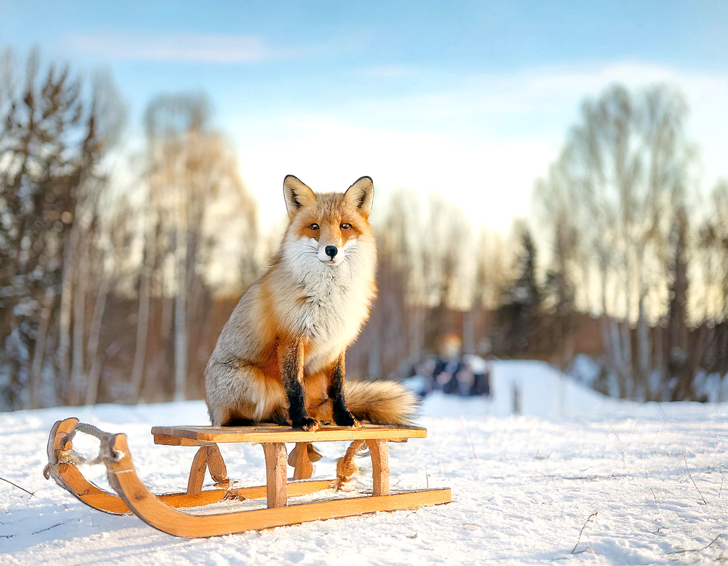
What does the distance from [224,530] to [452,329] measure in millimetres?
21781

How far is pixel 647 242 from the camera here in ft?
52.7

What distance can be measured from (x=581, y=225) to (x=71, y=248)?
1487 centimetres

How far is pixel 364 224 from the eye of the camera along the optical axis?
3225mm

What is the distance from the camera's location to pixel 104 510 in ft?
10.1

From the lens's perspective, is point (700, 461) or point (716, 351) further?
point (716, 351)

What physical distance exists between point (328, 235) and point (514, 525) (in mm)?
1857

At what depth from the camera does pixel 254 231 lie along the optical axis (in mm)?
18641

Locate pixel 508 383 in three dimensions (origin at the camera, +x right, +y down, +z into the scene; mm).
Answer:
(4075, 2846, 16078)

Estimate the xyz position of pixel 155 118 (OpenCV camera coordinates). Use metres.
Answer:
(-5.99, -4.74, 16.41)

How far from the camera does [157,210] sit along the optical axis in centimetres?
1669

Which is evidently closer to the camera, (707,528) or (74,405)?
(707,528)

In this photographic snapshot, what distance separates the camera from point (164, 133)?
16.5 metres

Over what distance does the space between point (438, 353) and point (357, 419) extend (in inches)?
773

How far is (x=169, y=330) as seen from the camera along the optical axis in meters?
18.1

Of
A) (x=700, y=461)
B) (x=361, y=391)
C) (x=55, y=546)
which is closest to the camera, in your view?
(x=55, y=546)

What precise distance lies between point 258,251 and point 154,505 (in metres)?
16.8

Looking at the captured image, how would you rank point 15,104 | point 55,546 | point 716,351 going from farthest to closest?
1. point 15,104
2. point 716,351
3. point 55,546

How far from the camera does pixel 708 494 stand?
375 cm

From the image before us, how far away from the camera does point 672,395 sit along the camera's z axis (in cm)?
1345

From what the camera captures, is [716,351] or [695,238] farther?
[695,238]

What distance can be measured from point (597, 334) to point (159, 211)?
14.7 meters

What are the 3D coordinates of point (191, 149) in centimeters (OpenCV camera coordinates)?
(-506, -392, 1672)
